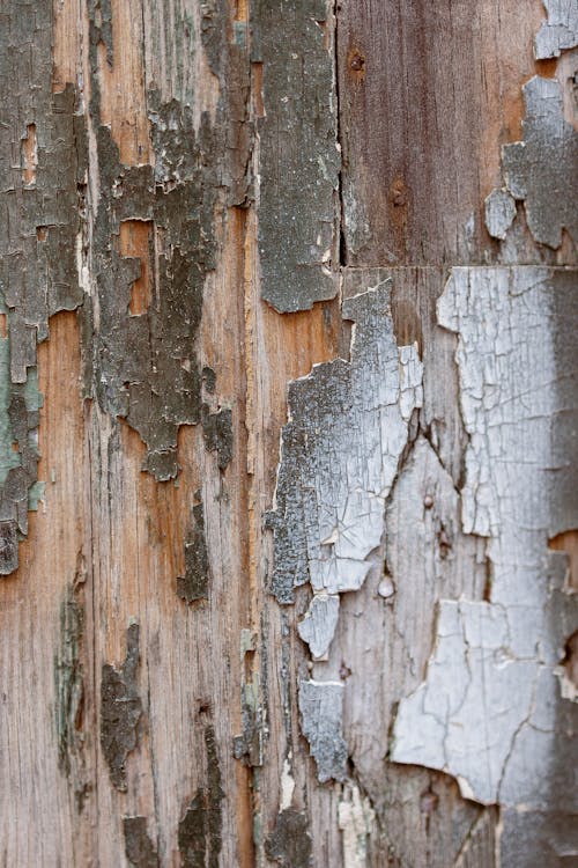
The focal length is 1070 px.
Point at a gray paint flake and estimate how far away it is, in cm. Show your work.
Location: (343, 454)
Edges: (330, 638), (388, 280)
Size in the image = sqrt((388 - 330)^2 + (638 - 280)^2) = 363 px
Real size: about 16.0 cm
Distance from the camera = focal length * real size / size in the image = 1070 * 16.0 / 363 = 47.2 cm
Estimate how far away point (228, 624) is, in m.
0.482
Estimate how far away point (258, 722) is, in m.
0.477
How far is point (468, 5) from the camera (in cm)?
47.8
